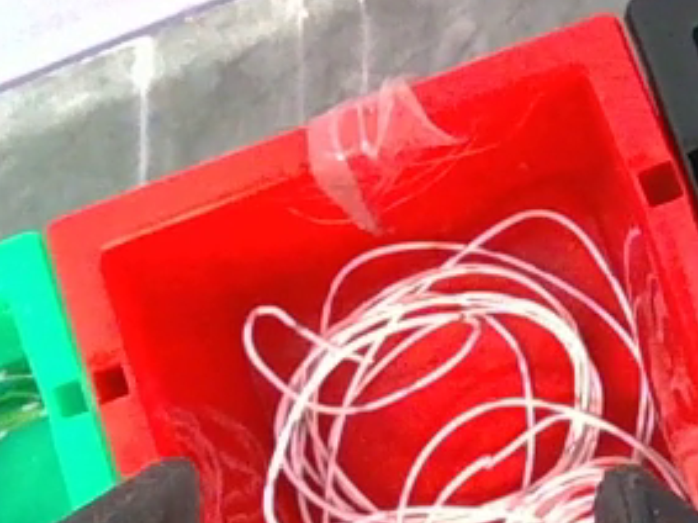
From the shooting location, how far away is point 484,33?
0.945 ft

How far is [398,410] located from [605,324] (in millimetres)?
57

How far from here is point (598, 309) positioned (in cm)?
26.5

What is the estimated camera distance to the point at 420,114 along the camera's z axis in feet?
0.678

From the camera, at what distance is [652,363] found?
244 millimetres

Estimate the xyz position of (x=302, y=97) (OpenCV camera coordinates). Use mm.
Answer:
(-12, -44, 296)

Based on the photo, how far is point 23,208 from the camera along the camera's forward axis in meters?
0.309

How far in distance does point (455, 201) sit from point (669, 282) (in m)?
0.062

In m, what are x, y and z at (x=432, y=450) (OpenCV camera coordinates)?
(0.022, 0.048, 0.269)

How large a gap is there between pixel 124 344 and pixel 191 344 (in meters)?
0.032

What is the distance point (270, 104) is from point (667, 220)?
134 millimetres

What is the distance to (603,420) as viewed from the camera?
26.3cm

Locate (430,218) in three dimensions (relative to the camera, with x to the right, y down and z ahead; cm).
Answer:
(2.0, -1.0, 25.3)

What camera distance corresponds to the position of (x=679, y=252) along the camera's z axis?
0.638 feet

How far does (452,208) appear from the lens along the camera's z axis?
0.250 metres

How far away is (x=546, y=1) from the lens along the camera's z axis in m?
0.286

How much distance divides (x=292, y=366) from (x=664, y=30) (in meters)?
0.125
